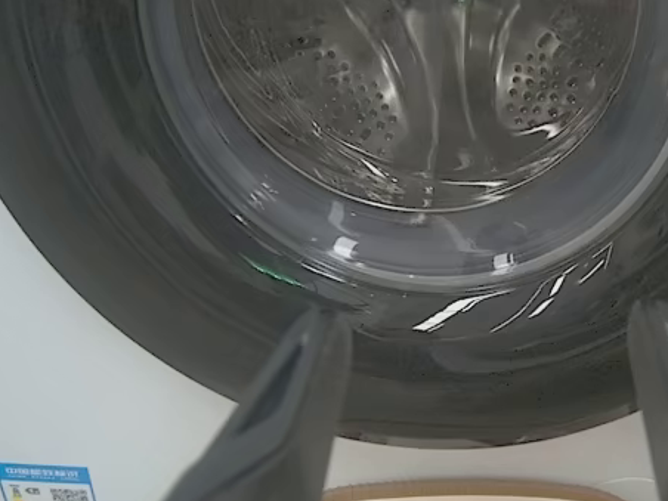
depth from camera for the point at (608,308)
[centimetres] 42.9 cm.
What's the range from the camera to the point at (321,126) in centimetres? 46.8 cm.
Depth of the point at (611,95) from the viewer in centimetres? 41.0 cm.
